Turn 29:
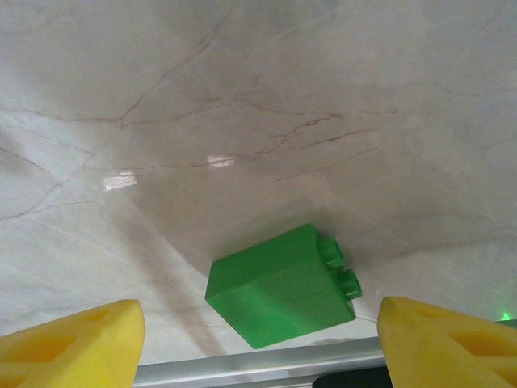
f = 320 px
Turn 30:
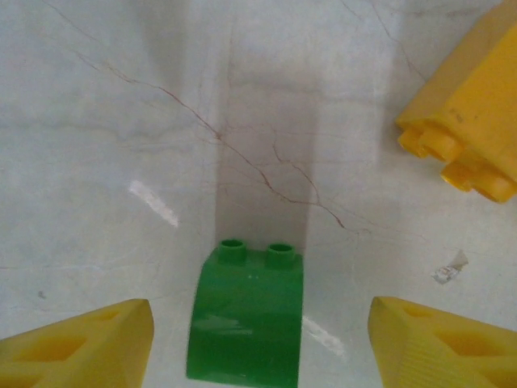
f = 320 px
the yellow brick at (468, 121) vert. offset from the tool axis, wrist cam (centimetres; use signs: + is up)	5.7
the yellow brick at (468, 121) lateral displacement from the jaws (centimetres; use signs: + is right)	4.4
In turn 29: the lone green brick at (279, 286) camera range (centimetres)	9.4
